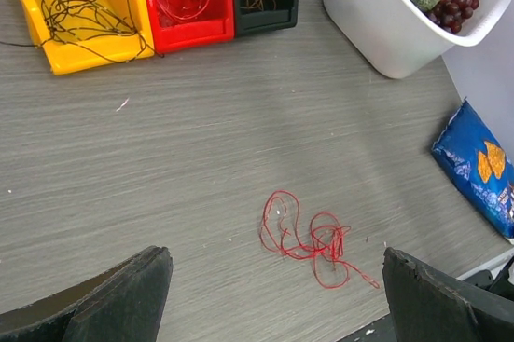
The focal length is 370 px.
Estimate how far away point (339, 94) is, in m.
0.617
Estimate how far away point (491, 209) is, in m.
0.669
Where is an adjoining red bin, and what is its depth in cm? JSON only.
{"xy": [188, 17], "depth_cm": 48.0}
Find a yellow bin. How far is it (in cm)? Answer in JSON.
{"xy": [85, 28], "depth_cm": 44.1}
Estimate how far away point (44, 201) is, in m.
0.383
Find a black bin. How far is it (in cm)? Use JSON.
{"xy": [263, 9], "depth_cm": 58.0}
